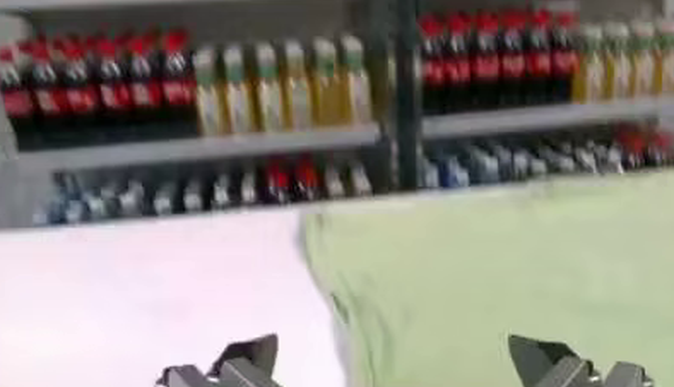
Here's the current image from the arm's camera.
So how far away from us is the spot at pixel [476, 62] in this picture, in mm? 1206 mm
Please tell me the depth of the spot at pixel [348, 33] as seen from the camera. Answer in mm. 1319 mm
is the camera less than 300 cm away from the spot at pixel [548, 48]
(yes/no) Yes
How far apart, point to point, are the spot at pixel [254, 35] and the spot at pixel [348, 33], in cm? 22 cm
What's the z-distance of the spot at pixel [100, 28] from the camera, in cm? 125 cm
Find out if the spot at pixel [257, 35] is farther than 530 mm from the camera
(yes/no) Yes
